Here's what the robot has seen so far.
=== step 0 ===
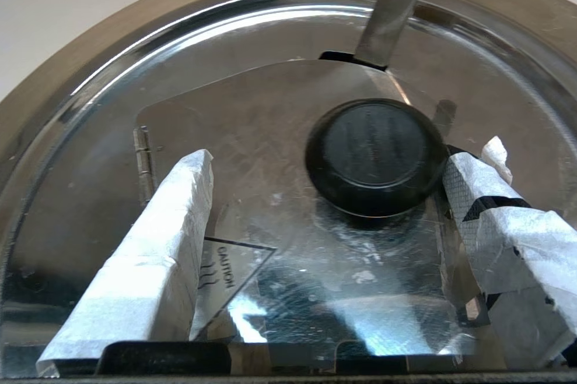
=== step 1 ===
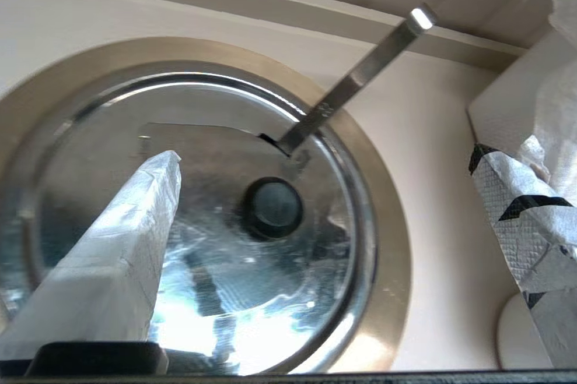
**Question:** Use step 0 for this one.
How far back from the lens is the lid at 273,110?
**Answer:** ~15 centimeters

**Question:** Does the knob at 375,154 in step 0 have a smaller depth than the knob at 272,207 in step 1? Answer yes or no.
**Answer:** yes

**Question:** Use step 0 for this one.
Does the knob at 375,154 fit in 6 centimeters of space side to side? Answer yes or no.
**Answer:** yes

